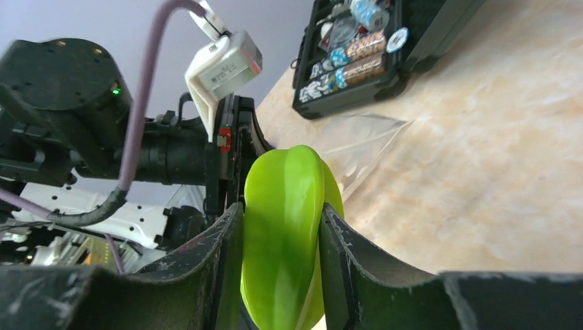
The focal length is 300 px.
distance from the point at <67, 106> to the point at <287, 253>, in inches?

They're about 6 in apart.

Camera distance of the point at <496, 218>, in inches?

The camera is 13 in from the point at <496, 218>.

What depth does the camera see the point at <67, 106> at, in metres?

Depth: 0.17 m.

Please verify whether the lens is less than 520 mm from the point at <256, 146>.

Yes

